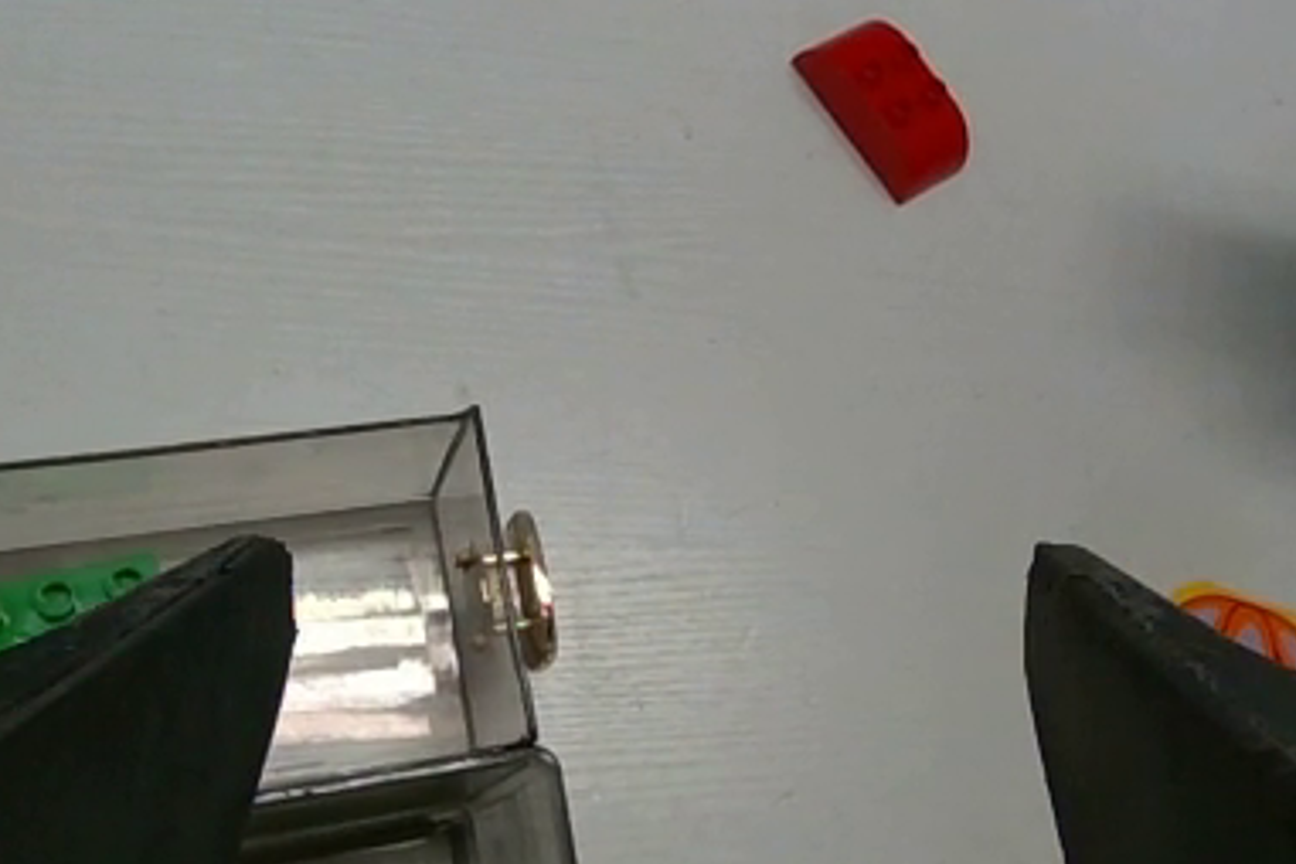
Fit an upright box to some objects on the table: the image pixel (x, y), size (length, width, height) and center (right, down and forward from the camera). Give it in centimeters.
- small red toy brick: [872, 79], [6.2, 3.3, 2.0], [8.1, -11.0, 45.1] cm

